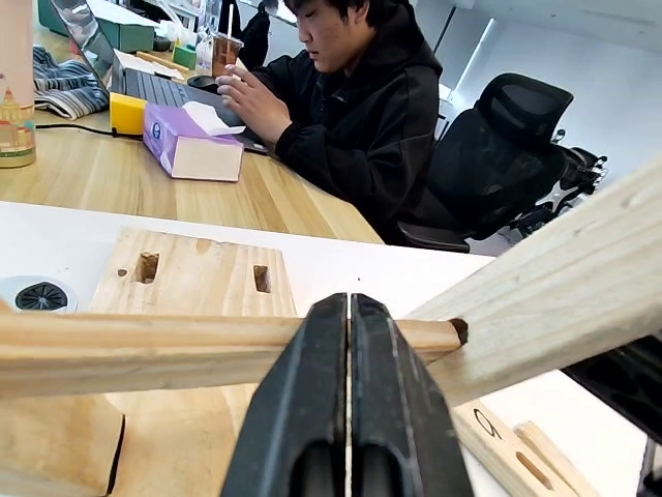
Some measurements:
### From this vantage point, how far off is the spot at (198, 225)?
Its depth is about 31.0 centimeters.

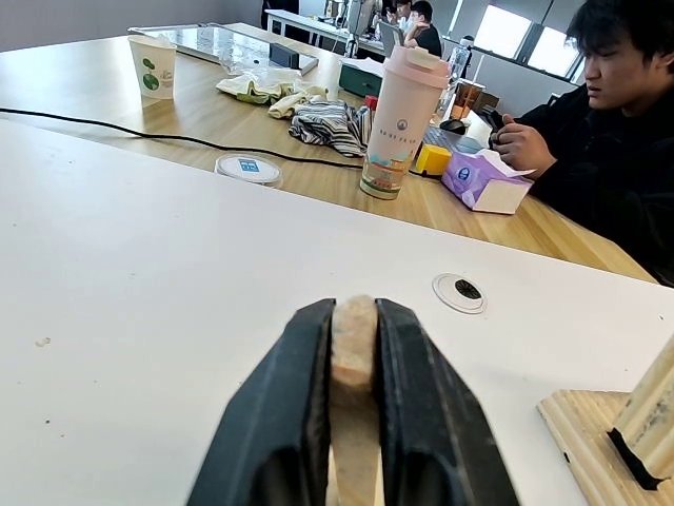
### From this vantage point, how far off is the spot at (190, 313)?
Its depth is about 23.2 centimeters.

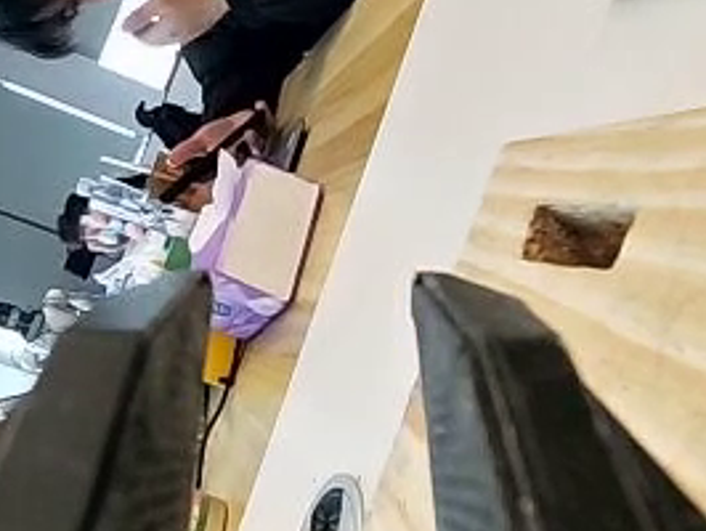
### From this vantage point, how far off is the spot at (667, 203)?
Its depth is about 15.7 centimeters.

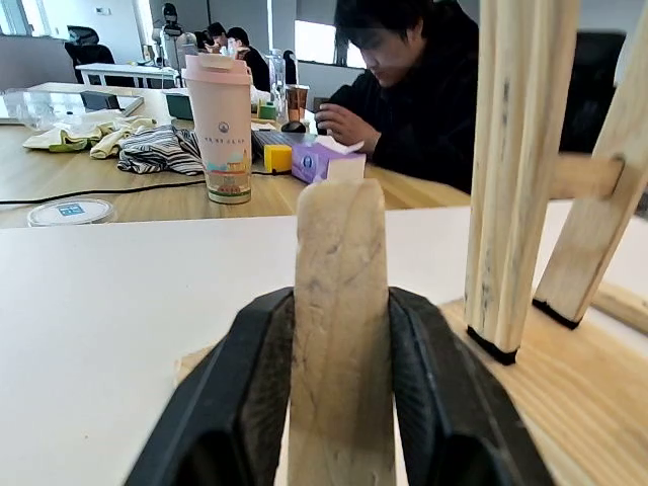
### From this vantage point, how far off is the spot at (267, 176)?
Its depth is about 58.1 centimeters.

